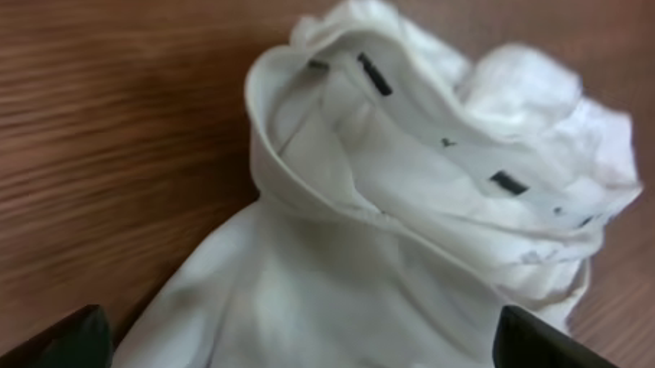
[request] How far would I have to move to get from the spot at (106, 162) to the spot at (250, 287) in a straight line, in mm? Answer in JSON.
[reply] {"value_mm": 56}
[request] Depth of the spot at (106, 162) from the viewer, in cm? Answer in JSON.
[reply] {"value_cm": 13.0}
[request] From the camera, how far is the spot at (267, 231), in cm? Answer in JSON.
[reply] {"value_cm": 14.6}
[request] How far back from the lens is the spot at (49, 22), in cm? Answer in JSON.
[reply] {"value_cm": 12.1}
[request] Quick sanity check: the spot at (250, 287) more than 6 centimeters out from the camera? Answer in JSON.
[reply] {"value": true}
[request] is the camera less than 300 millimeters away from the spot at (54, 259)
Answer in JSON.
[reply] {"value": true}
